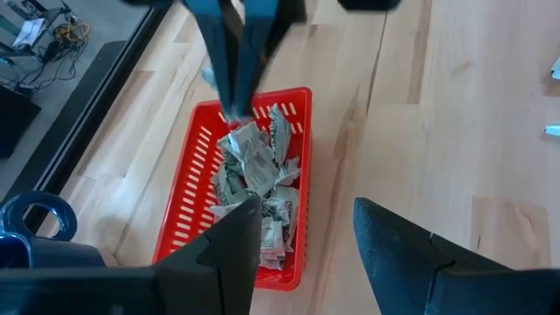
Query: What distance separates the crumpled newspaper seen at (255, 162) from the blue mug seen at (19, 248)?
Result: approx. 8.1in
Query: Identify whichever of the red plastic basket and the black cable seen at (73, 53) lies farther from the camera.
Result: the black cable
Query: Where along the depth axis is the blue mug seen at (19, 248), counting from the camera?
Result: approx. 9.1in
